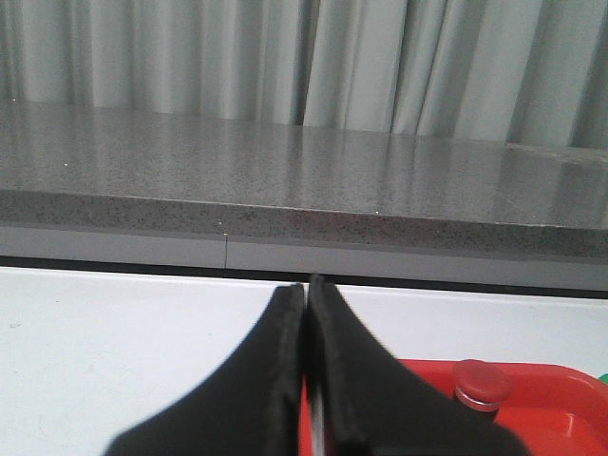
Can you tell how far the spot at (x=133, y=62) is from the camera in millimetres? A rough figure will do. Format: JSON -> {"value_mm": 1141}
What is the depth value of the spot at (x=26, y=362) in millimetres? A rough figure will do. Format: JSON -> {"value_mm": 404}
Which has the larger distance to the camera, the spot at (x=196, y=31) or the spot at (x=356, y=414)? Format: JSON -> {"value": "spot at (x=196, y=31)"}
In this picture, how far from the camera is the spot at (x=168, y=31) in millimetres? A rough figure will do. Format: JSON -> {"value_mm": 1087}
